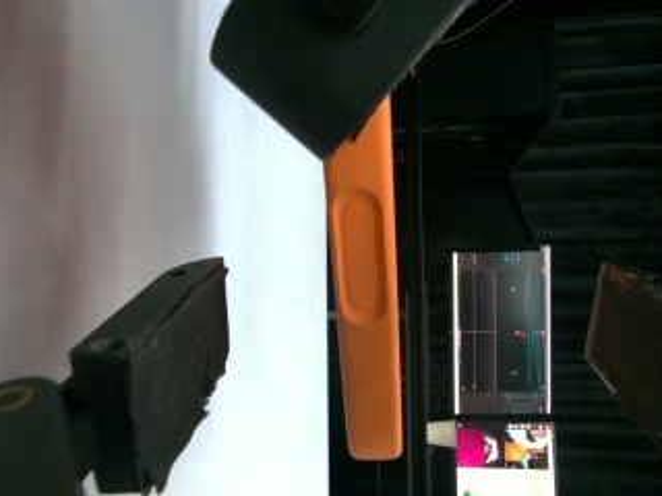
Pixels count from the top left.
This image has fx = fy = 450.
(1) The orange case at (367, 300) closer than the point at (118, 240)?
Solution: yes
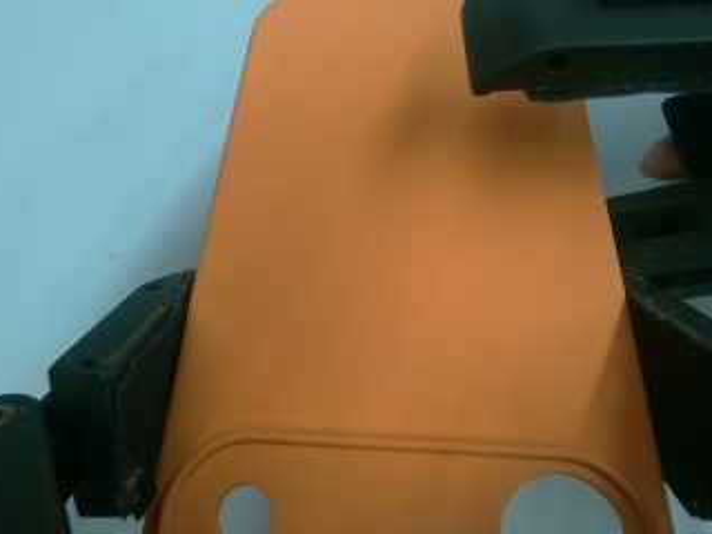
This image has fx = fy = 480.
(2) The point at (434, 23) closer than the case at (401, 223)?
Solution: no
